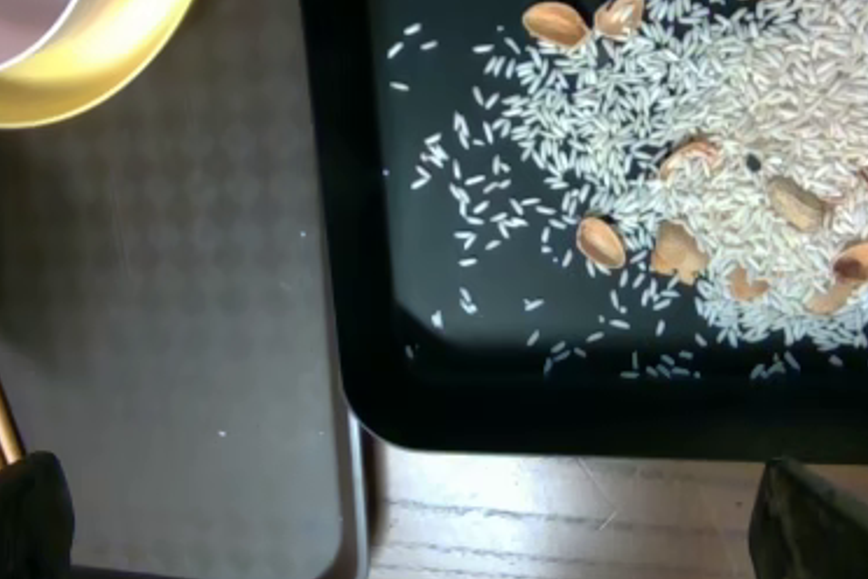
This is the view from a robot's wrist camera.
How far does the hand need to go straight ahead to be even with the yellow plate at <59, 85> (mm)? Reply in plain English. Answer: Counting only the direction the gripper points, the yellow plate at <59, 85> is ahead of the jaw tips by 202 millimeters.
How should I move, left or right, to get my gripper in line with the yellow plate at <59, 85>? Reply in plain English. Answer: Compared with the jaws, the yellow plate at <59, 85> is off to the left.
